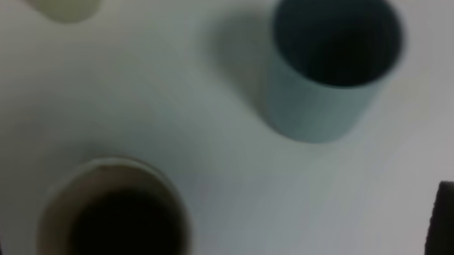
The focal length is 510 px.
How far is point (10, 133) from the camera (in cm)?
35.0
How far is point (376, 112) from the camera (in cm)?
34.9
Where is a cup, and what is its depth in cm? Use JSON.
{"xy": [338, 40], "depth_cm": 31.2}
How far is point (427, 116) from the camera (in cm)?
34.7
